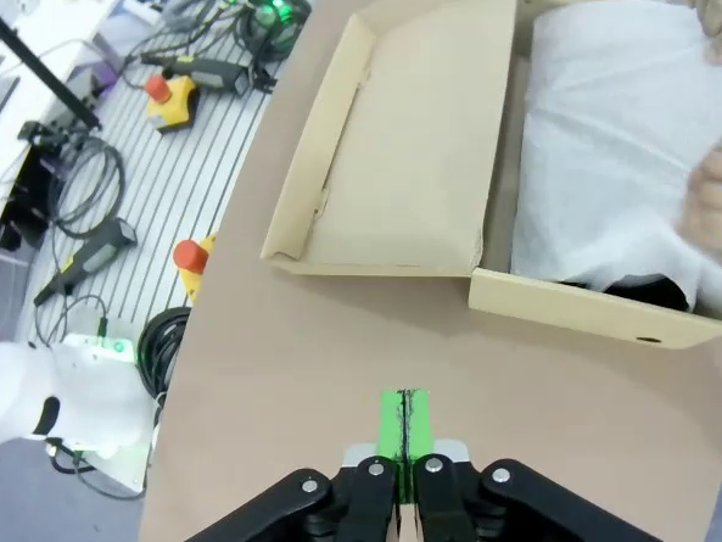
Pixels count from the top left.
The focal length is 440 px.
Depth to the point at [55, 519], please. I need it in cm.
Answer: 137.0
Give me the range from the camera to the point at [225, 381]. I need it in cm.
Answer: 43.7
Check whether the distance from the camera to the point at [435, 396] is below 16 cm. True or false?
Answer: false
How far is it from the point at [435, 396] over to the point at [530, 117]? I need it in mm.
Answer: 270
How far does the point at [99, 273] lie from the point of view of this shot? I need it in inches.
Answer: 26.2
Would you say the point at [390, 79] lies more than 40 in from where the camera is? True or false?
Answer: false
